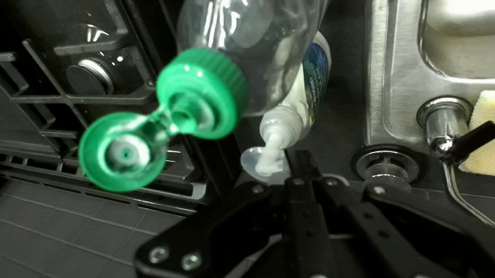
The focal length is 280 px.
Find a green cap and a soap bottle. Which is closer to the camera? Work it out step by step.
Green cap: at (202, 83), depth ≈ 8.5 cm
Soap bottle: at (286, 124), depth ≈ 20.8 cm
Compare the depths: 8.5 < 20.8
Closer: green cap
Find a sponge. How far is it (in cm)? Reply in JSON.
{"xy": [478, 164], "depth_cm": 28.7}
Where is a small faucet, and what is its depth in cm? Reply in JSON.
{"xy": [444, 114], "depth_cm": 27.6}
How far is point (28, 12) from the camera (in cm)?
31.1
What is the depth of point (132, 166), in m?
0.099
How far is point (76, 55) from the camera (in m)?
0.321
